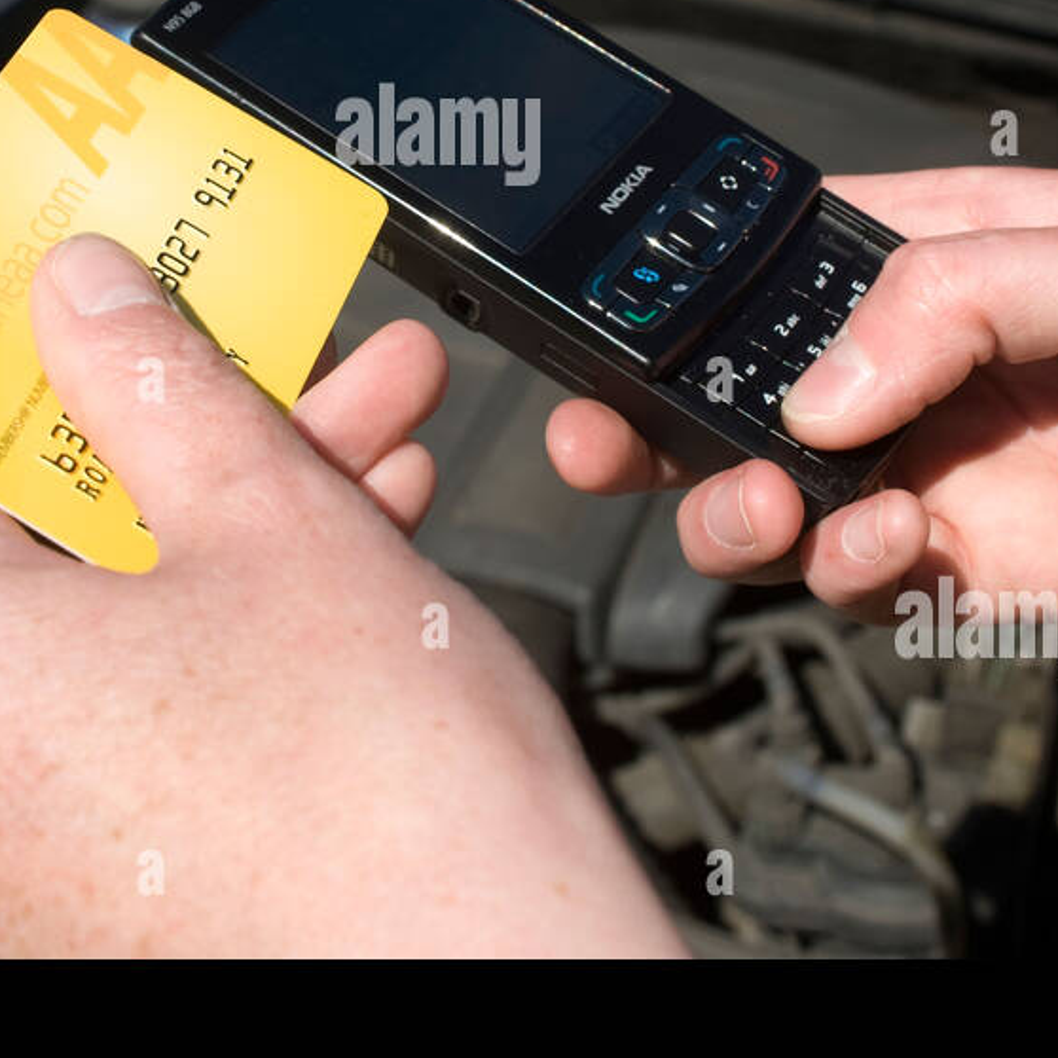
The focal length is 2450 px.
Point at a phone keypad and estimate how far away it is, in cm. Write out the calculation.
Location: (784, 330)
Edge pixels: (730, 406), (850, 239)
Size in pixels = sqrt((850 - 730)**2 + (406 - 239)**2) = 206 px
True size ~ 2.9 cm
Distance from the camera = focal length * true size / size in pixels = 2450 * 2.9 / 206 = 34.5 cm
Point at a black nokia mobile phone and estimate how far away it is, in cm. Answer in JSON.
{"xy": [543, 175], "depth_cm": 34.9}
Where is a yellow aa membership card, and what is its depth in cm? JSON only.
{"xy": [42, 192], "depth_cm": 32.1}
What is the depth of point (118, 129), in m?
0.326
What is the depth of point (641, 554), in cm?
44.2
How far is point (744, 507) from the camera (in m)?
0.328
